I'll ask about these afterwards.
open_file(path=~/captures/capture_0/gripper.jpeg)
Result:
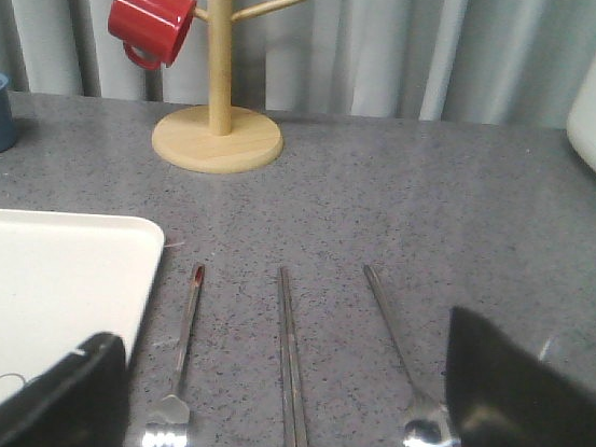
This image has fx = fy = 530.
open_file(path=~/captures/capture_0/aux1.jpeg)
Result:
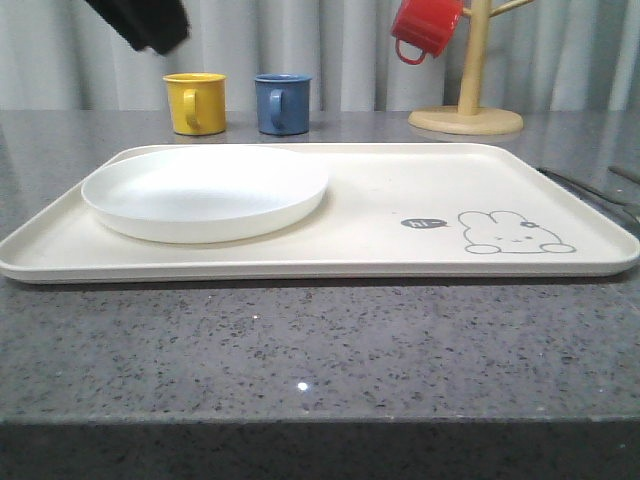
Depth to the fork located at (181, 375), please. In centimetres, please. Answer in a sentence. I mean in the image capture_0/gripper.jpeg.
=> From the lens, the fork located at (181, 375) is about 35.1 cm away.
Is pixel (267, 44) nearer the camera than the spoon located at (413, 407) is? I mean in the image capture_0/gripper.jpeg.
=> no
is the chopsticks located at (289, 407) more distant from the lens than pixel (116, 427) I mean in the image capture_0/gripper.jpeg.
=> yes
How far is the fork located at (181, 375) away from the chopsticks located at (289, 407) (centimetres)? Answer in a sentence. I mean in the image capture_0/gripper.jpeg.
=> The distance of the fork located at (181, 375) from the chopsticks located at (289, 407) is about 7.5 cm.
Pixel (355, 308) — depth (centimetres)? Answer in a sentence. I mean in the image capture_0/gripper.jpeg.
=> Seen from the camera, pixel (355, 308) lies at a depth of 41.5 cm.
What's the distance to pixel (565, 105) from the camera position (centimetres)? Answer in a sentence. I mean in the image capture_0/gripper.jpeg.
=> Looking through the camera, pixel (565, 105) is about 71.2 cm away.
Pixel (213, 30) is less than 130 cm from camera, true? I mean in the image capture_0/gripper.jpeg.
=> yes
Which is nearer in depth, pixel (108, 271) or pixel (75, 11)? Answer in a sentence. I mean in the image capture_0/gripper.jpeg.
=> Pixel (108, 271) and pixel (75, 11) differ in depth, and the closer of them is pixel (108, 271).
